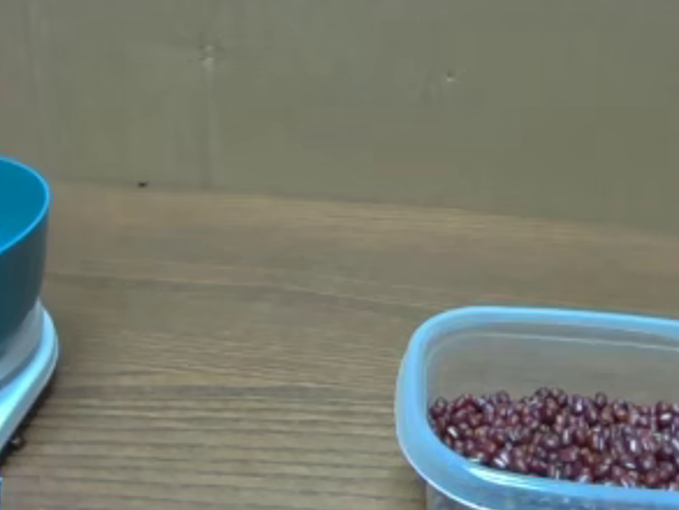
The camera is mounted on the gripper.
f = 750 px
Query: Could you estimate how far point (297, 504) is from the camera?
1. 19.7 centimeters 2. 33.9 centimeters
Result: 2.
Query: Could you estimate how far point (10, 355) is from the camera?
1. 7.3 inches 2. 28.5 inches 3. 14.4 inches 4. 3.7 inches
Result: 3.
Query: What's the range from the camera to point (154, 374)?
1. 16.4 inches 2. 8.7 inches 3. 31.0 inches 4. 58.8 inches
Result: 1.
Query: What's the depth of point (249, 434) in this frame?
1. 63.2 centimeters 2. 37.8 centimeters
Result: 2.
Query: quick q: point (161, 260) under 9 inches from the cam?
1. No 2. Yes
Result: 1.
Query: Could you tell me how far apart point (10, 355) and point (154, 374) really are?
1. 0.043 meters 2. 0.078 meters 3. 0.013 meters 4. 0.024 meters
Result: 2.
